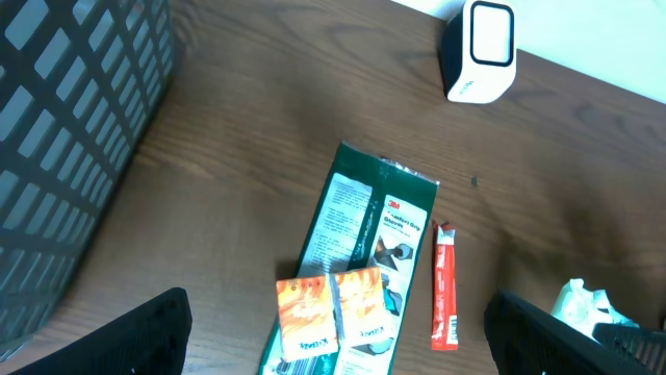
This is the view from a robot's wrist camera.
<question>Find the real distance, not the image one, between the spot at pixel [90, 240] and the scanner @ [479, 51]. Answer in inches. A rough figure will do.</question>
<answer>They're about 20 in apart.</answer>
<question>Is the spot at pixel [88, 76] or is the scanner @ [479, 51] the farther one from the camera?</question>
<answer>My answer is the scanner @ [479, 51].</answer>
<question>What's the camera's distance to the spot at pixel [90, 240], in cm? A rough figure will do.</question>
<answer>33 cm from the camera.</answer>
